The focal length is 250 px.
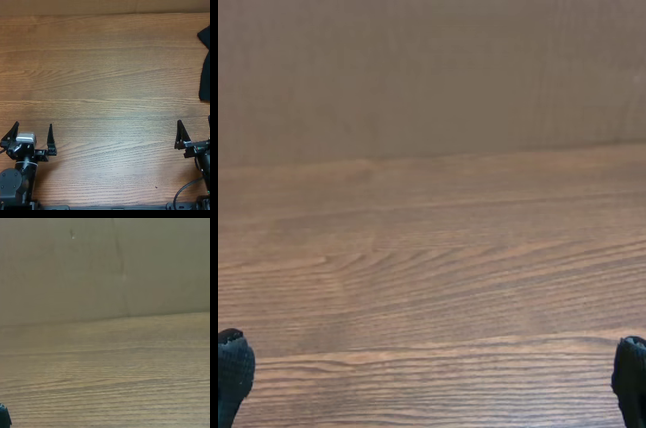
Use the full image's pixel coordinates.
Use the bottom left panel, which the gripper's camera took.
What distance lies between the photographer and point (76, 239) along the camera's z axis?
0.585 metres

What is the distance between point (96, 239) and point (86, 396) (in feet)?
1.167

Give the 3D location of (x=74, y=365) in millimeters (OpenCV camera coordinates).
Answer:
(-57, 83, 493)

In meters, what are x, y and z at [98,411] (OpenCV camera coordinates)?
(-0.008, 0.129, 0.363)

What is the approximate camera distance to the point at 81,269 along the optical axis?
621 mm

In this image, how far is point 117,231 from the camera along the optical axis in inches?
21.91

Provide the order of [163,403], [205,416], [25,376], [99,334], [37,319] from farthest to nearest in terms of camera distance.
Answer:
[37,319] → [99,334] → [25,376] → [163,403] → [205,416]

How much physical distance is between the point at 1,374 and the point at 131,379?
270mm

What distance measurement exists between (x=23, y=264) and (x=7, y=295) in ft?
0.363

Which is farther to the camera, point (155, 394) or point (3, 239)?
point (3, 239)

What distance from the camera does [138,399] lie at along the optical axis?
36.9 cm

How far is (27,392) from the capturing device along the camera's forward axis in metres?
0.441

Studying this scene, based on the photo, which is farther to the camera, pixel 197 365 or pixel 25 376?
pixel 25 376

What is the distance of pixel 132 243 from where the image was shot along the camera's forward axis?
562 mm

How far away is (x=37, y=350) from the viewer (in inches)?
23.02

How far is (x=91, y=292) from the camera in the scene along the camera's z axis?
647 millimetres

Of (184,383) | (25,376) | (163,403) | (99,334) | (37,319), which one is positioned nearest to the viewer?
(163,403)

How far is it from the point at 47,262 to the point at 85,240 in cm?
11.7

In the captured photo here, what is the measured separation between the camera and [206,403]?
331 millimetres

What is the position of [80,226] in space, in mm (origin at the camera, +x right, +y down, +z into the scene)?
(-54, -216, 569)

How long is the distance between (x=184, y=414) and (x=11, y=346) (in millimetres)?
452

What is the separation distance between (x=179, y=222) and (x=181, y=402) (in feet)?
1.229
